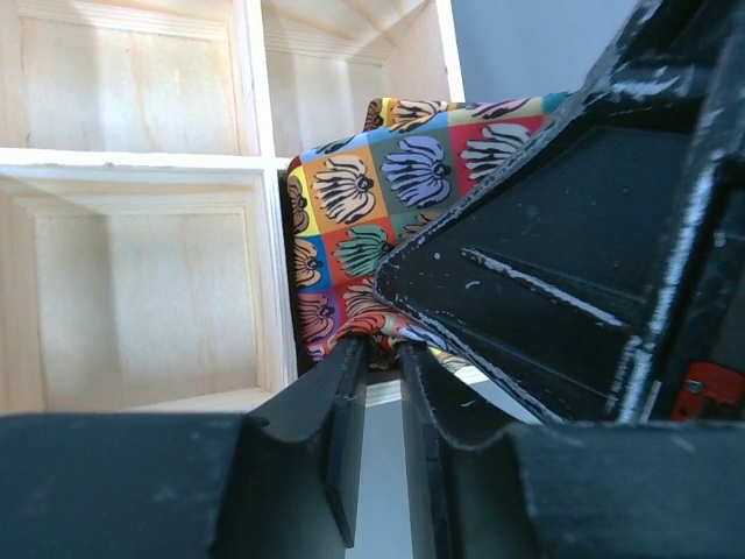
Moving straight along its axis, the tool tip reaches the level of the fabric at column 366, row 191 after 2.0 cm.
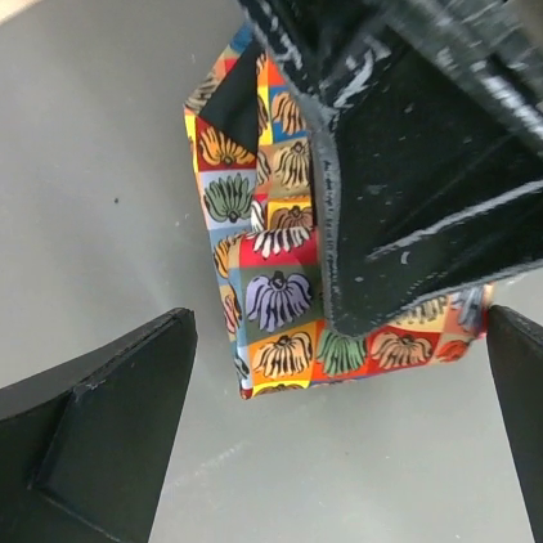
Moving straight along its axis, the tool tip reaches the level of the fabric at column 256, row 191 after 5.8 cm.
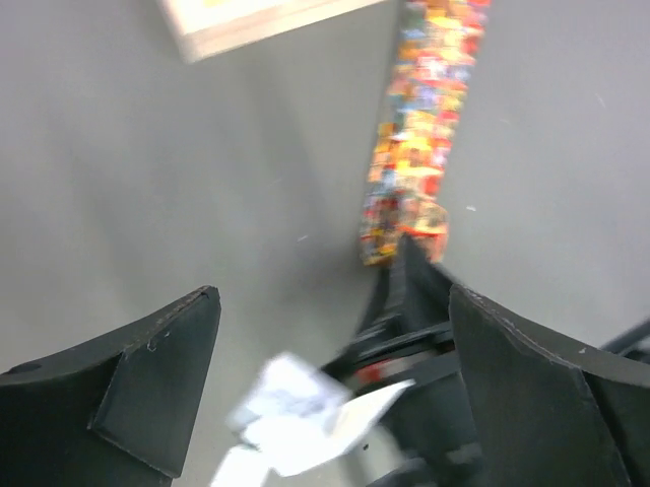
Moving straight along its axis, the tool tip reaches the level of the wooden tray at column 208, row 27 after 14.9 cm.
